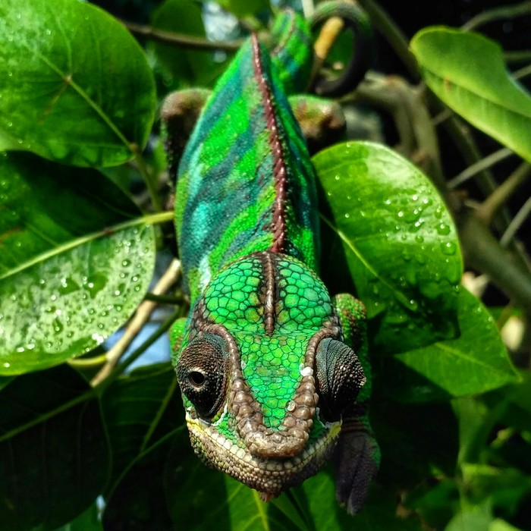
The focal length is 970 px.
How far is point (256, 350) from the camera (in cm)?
20.5
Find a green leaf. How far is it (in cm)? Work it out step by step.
Location: (393, 242)
Edges: (353, 142), (432, 340)
Apparent size = sqrt((432 - 353)^2 + (340 - 142)^2) = 213 px
Actual size ≈ 5.5 cm
Depth = focal length * actual size / apparent size = 970 * 5.5 / 213 = 25.0 cm
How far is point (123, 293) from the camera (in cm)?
25.4
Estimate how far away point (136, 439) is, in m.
0.287
